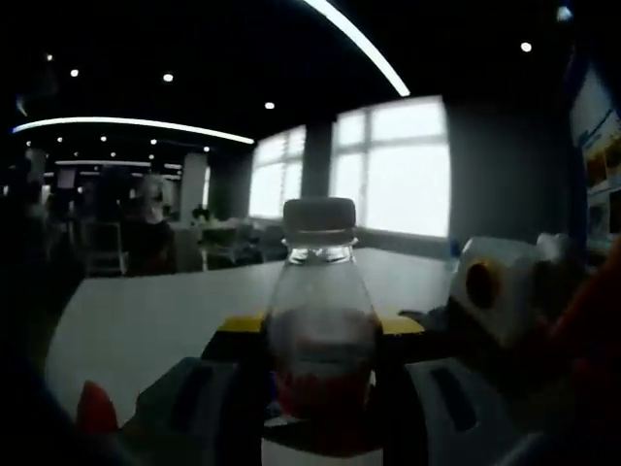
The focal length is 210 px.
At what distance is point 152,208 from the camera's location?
1.946 m

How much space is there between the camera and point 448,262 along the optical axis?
1342 mm

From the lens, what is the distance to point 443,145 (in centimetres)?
193.3

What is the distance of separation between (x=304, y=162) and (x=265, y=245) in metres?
1.653

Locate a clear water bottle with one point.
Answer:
(319, 335)

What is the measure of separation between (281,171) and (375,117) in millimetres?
2095

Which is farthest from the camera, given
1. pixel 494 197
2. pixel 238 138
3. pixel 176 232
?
pixel 238 138

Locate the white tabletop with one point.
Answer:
[147,311]

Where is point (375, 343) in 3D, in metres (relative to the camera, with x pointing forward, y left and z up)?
(0.079, -0.025, -0.052)

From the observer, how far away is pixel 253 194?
14.985ft

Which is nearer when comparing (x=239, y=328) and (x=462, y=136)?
(x=239, y=328)

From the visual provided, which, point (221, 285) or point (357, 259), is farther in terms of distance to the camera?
point (357, 259)

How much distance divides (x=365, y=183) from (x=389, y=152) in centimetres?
53.5

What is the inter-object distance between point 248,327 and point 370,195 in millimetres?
2718

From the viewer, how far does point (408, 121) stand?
2209 mm

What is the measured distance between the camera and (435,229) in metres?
2.080

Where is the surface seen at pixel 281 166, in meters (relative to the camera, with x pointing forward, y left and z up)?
(3.892, 0.725, 1.206)

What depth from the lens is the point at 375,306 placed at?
74.4 cm

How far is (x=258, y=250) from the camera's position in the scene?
2628 millimetres
